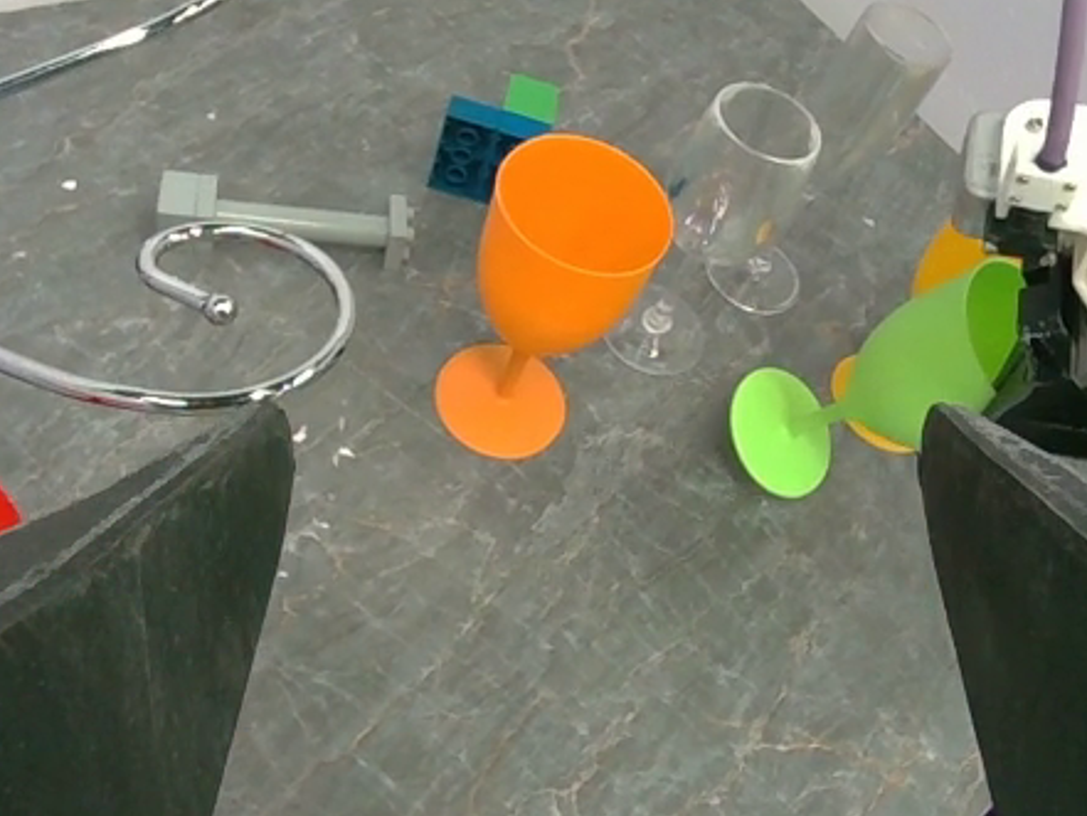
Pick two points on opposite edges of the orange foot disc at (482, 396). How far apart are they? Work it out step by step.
Actual size ≈ 7.2 cm
Endpoints: (440, 378), (560, 429)
Size in the image = √((560 - 440)² + (429 - 378)²) = 130 px
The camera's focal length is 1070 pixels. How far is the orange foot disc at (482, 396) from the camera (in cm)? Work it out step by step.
Distance = focal length × actual size / size in the image = 1070 × 7.2 / 130 = 59.3 cm
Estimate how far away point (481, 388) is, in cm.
59.5
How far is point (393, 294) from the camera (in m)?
0.618
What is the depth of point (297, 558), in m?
0.506
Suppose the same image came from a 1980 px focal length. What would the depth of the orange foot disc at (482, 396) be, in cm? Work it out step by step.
Distance = focal length × actual size / size in the image = 1980 × 7.2 / 130 = 109.7 cm
